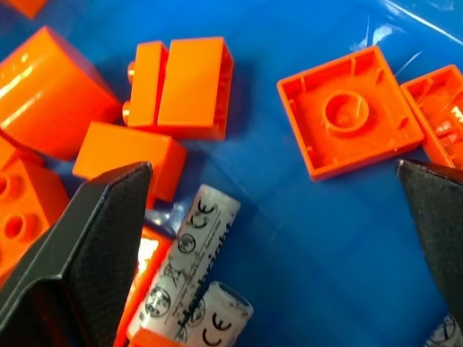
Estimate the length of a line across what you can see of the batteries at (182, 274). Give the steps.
Real span ≈ 4.4 cm
Opposite edges: (157, 334), (219, 190)
Span in pixels = √((219 − 157)² + (334 − 190)²) = 157 px
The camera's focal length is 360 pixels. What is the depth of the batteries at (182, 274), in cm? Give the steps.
Depth = focal length × real span ÷ span in pixels = 360 × 4.4 ÷ 157 = 10.1 cm
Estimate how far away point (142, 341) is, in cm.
9.6
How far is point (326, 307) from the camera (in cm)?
9.8
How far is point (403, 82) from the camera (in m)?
0.113
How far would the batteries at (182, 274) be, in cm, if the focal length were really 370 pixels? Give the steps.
Depth = focal length × real span ÷ span in pixels = 370 × 4.4 ÷ 157 = 10.4 cm
